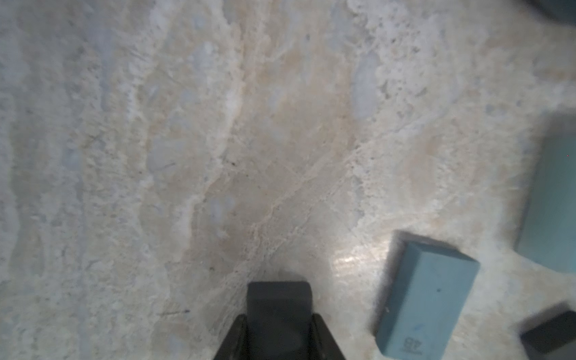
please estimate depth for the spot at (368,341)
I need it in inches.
3.9 inches
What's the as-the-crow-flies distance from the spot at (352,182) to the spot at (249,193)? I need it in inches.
1.5 inches
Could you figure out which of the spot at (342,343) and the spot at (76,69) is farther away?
the spot at (342,343)
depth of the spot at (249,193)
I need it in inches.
3.3 inches
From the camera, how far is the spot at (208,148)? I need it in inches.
3.2 inches
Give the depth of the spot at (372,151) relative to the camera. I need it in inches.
3.3 inches
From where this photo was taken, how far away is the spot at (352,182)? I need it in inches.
3.4 inches
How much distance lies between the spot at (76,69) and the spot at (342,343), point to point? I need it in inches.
5.5 inches
